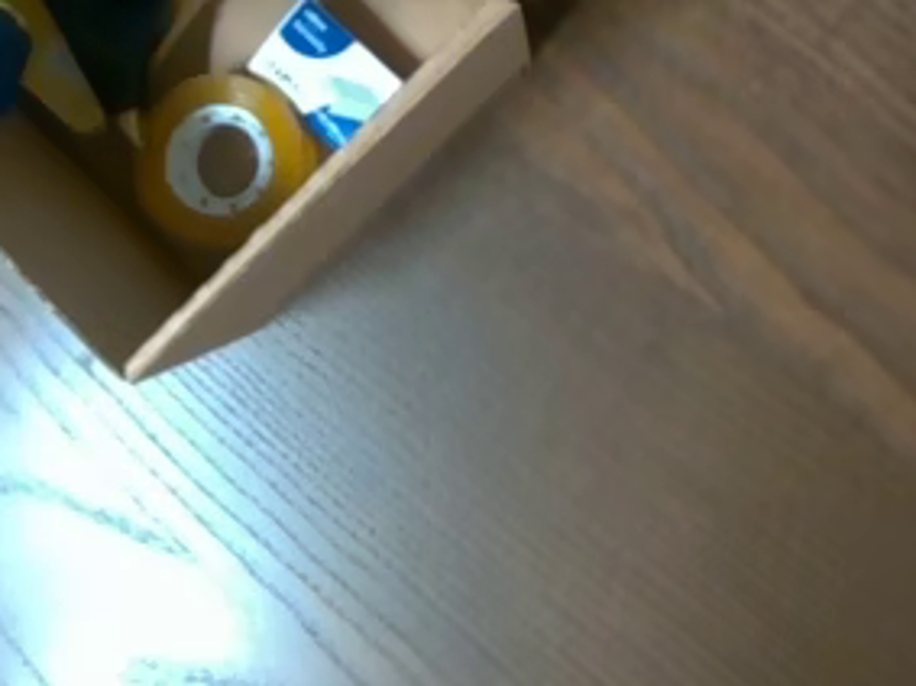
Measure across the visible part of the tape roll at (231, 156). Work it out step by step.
Real size ≈ 5.7 cm
Edges: (153, 217), (283, 94)
Apparent size = √((283 − 153)² + (217 − 94)²) = 179 px
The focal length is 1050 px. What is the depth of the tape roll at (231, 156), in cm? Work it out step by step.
Depth = focal length × real size ÷ apparent size = 1050 × 5.7 ÷ 179 = 33.4 cm
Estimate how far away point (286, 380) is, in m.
0.357
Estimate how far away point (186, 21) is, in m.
0.341
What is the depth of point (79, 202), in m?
0.329
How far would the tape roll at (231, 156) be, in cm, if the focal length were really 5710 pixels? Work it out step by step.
Depth = focal length × real size ÷ apparent size = 5710 × 5.7 ÷ 179 = 181.8 cm
